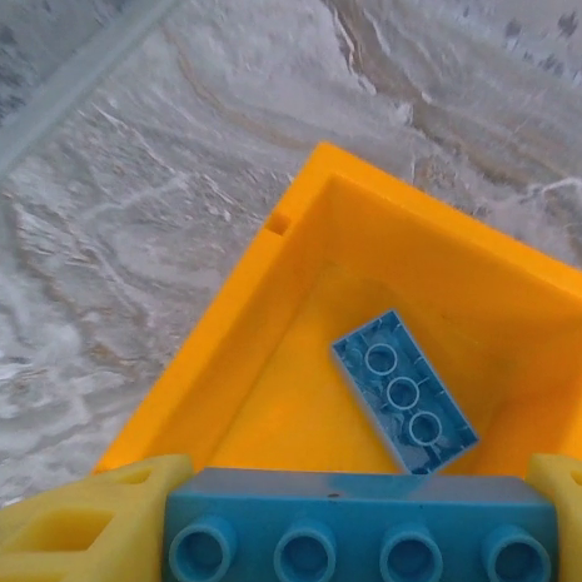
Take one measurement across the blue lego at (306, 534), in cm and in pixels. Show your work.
Physical span: about 5.6 cm
Endpoints: (164, 534), (556, 534)
Span in the image = 556 - 164 = 392 px
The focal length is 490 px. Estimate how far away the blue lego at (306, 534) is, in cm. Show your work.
Distance from the camera = focal length * physical span / span in the image = 490 * 5.6 / 392 = 7.0 cm
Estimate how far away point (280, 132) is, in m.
0.26
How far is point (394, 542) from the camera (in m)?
0.07
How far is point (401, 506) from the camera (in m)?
0.07
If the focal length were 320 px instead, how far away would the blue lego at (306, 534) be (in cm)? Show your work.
Distance from the camera = focal length * physical span / span in the image = 320 * 5.6 / 392 = 4.6 cm
